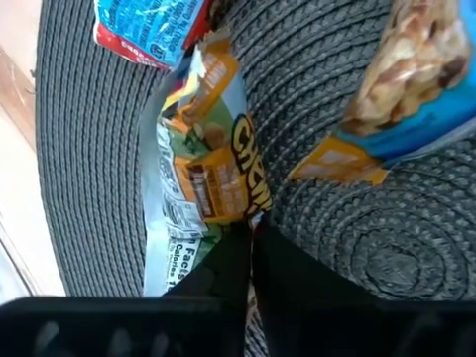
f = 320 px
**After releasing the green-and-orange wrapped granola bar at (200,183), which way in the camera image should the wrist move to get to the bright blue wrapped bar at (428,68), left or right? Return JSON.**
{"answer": "right"}

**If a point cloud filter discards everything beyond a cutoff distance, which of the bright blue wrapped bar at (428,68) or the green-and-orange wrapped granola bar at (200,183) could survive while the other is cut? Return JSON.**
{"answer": "the bright blue wrapped bar"}

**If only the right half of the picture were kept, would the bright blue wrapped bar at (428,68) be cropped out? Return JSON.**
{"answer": "no"}

